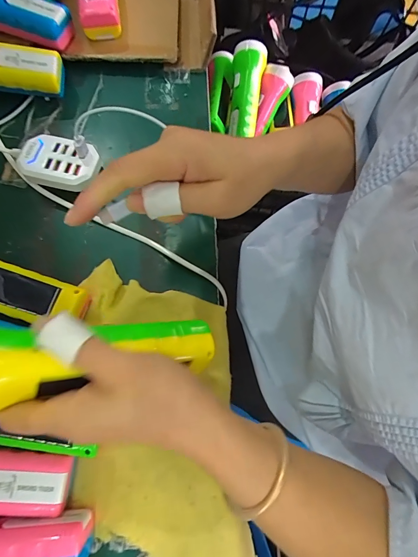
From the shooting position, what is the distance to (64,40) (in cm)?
35.5

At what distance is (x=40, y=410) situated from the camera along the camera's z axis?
175mm

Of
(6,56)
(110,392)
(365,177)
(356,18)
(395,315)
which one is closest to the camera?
(110,392)

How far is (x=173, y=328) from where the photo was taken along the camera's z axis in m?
0.224

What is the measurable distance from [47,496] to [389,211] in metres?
0.320

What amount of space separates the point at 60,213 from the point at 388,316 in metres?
0.310

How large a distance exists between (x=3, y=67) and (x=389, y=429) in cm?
47.3

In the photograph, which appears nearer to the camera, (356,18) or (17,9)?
(17,9)

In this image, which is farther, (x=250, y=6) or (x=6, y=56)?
(x=250, y=6)

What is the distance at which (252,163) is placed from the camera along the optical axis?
0.211 metres

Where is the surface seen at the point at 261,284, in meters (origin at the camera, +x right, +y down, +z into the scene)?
(0.067, 0.007, 0.405)

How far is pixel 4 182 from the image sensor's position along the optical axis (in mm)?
332

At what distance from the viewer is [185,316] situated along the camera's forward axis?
303 millimetres

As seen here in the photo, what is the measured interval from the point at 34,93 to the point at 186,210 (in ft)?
0.921

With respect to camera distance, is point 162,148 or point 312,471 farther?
point 312,471

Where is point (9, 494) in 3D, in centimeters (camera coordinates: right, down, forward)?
(-14.2, 15.3, 22.7)

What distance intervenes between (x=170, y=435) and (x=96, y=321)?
151mm

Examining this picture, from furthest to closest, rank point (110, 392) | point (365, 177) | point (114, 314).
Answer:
point (114, 314) → point (365, 177) → point (110, 392)

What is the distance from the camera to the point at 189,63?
0.388 meters

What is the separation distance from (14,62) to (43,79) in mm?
29

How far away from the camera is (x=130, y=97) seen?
37.9cm

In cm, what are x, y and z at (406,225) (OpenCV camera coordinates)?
(12.2, -3.3, 19.7)

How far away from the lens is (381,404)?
22.2 cm
